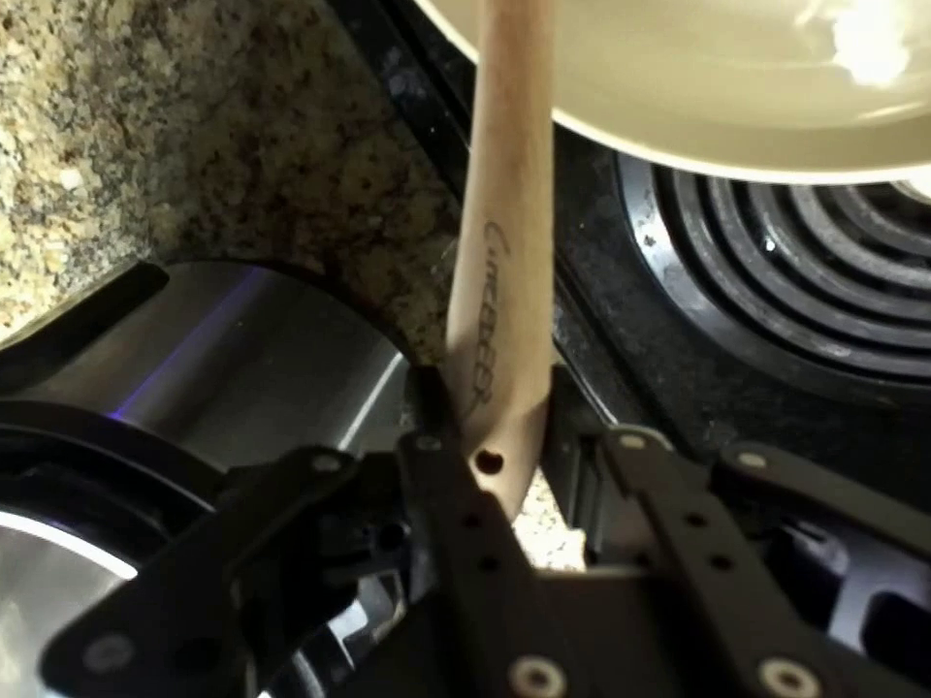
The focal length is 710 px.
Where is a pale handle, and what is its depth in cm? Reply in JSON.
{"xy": [497, 364], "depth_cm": 15.4}
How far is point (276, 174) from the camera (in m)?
0.38
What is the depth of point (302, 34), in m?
0.34
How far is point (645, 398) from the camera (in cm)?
31.7
